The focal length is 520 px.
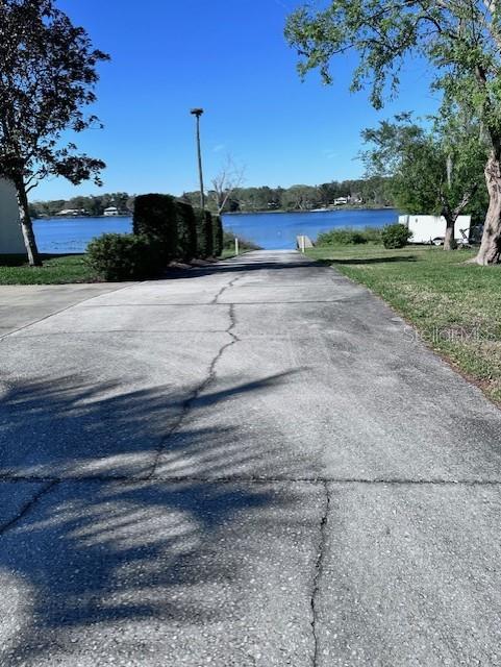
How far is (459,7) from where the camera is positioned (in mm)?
13188

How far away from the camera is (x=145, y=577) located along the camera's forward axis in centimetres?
221

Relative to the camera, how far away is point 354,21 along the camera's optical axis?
556 inches

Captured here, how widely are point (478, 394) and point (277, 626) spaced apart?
3077mm

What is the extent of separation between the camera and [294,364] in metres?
5.26

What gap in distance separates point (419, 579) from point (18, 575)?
173cm

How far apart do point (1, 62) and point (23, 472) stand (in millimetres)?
14006

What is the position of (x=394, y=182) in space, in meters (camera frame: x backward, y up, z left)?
(-26.33, 7.64, -7.30)

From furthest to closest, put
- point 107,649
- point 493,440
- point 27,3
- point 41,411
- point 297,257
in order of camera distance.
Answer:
1. point 297,257
2. point 27,3
3. point 41,411
4. point 493,440
5. point 107,649

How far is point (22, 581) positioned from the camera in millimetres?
2221

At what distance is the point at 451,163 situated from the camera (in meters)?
24.0

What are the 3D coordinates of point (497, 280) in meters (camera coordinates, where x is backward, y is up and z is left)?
(-11.20, 1.14, -5.33)

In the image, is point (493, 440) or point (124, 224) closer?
point (493, 440)

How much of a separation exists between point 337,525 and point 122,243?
431 inches

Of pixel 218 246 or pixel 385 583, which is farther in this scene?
pixel 218 246

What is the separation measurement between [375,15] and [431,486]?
1490 cm

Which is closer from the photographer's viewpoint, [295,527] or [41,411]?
[295,527]

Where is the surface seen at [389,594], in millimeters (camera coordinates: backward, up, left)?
(-2111, -1063, -564)

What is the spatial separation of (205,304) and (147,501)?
6188 millimetres

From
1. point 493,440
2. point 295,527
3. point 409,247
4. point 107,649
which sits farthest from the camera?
point 409,247

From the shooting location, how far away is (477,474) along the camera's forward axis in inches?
120

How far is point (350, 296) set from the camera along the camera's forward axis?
31.0ft

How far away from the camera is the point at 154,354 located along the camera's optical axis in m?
5.70
